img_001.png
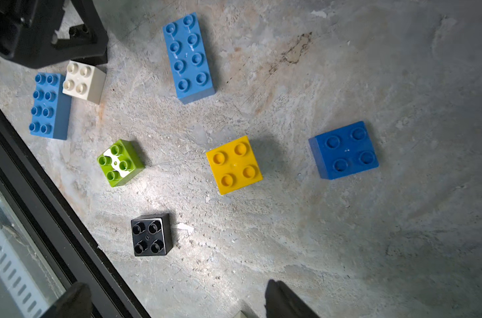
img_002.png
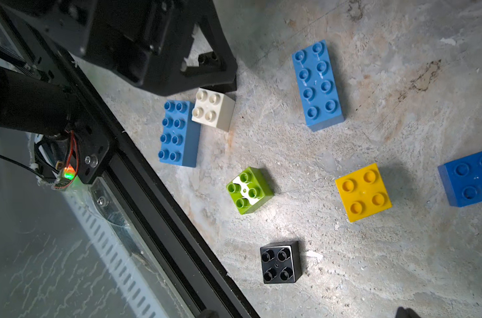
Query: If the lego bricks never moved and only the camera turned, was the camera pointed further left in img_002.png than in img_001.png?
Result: yes
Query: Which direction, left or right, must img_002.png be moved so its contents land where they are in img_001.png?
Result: left
